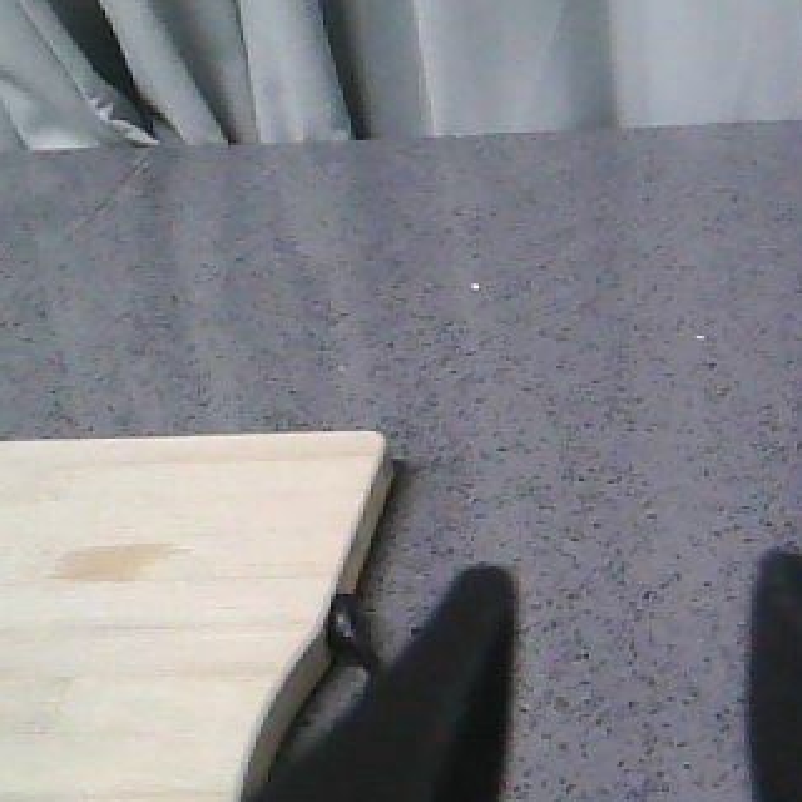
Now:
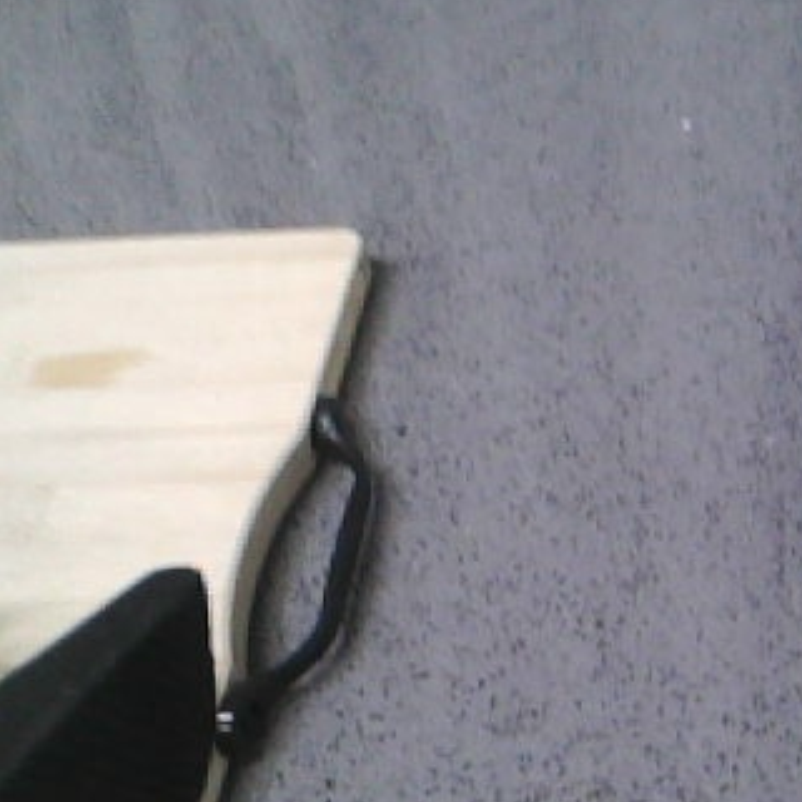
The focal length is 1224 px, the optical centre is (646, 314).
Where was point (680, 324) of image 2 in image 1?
[692, 529]
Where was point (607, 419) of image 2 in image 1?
[619, 623]
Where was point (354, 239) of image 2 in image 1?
[378, 440]
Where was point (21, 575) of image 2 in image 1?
[33, 769]
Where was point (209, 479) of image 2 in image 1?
[225, 673]
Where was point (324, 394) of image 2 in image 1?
[342, 591]
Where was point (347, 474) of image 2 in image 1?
[360, 673]
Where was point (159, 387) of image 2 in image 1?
[181, 582]
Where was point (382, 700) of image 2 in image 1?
out of view
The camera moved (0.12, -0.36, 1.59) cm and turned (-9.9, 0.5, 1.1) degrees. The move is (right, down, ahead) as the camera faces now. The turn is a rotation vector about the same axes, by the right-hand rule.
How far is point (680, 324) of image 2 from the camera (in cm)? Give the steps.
Same point in image 1: (692, 529)
Lens distortion: small
Without the rotation = (692, 529) rotated by (9.9, -0.5, -1.1) degrees = (683, 315)
Disparity in y = 315 - 324 = -9 px, too small to triangulate
Estimated depth ~ 40.8 cm
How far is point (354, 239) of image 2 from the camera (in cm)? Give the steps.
Same point in image 1: (378, 440)
Lens distortion: small
Without the rotation = (378, 440) rotated by (9.9, -0.5, -1.1) degrees = (368, 233)
Disparity in x = 368 - 354 = 14 px
Pixels from centre = 368 - 646 = -278 px
Depth = (focal length * move right - pixels from centre * move ahead) / disparity = (1224 * 0.12 - (-278) * 1.59) / 14 = (146.88 - (-442.02)) / 14 = 588.9 / 14 = 42.1 cm
